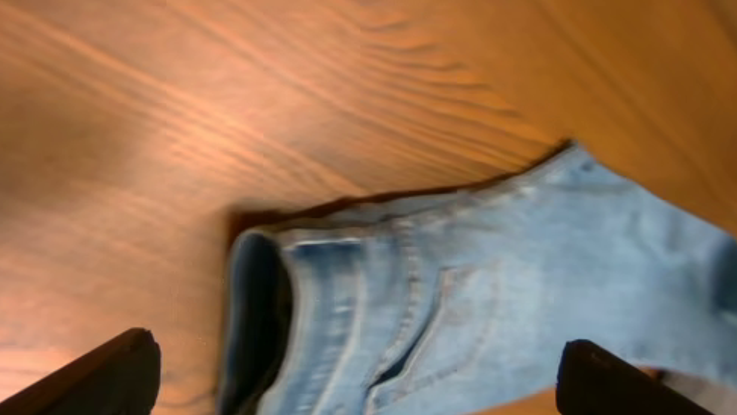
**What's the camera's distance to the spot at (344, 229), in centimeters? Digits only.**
29.3

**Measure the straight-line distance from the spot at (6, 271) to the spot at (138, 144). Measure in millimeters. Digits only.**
94

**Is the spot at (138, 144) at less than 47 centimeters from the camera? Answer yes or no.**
yes

